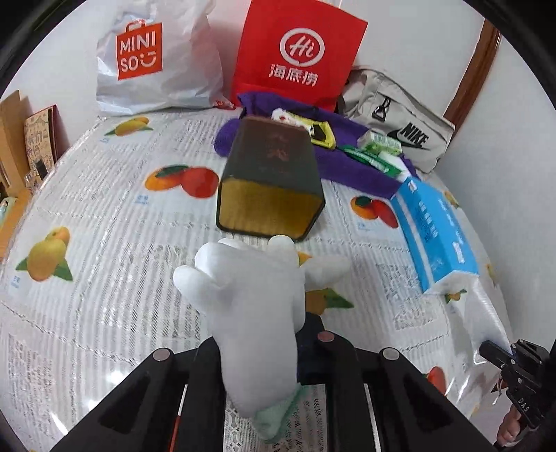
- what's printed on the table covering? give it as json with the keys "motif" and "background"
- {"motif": "fruit", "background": "white"}
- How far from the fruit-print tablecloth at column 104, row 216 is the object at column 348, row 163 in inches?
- 11.4 inches.
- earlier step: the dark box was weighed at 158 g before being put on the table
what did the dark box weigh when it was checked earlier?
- 158 g
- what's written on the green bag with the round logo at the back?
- that bag is red, and it says miniso
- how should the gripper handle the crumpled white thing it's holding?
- gently, without pulling hard
